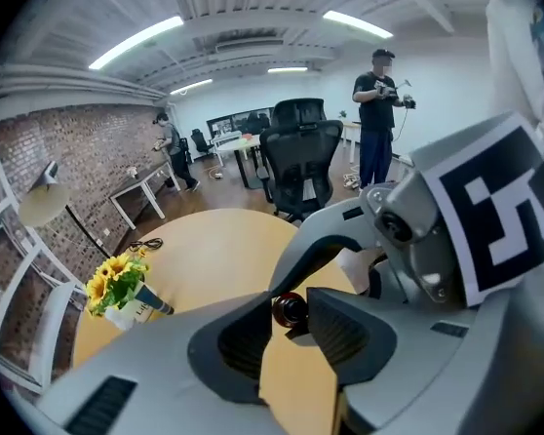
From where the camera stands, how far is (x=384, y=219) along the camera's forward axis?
66 mm

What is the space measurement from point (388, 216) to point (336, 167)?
3055mm

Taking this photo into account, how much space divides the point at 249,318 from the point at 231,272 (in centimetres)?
34.2

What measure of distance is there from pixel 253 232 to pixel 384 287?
44.5 cm

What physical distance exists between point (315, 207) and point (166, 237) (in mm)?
986

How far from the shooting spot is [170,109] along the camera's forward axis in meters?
3.88

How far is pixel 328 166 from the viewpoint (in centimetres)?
98.8

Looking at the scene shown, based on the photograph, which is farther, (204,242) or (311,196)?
(311,196)

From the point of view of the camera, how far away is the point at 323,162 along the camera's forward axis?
94.8 centimetres

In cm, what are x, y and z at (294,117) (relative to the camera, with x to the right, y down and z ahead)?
(11.9, -55.7, 71.6)

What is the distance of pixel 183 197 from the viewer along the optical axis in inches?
110.03

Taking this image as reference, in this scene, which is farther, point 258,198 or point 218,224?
point 258,198

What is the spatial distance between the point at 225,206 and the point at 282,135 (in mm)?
1685

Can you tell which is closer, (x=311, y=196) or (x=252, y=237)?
(x=252, y=237)

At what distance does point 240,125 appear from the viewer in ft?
15.76

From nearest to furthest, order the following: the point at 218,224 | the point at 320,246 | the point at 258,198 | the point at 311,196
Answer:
the point at 320,246 < the point at 218,224 < the point at 311,196 < the point at 258,198

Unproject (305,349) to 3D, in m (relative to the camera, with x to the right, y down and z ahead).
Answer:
(0.058, 0.250, 0.219)

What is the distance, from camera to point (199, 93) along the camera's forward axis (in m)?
3.80

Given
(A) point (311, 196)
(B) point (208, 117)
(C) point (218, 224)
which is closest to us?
(C) point (218, 224)

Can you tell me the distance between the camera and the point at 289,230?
472 mm

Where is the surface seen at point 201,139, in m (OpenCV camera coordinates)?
(-2.560, -2.739, 4.676)

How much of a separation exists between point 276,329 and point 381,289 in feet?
0.88

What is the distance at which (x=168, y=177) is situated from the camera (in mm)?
3873
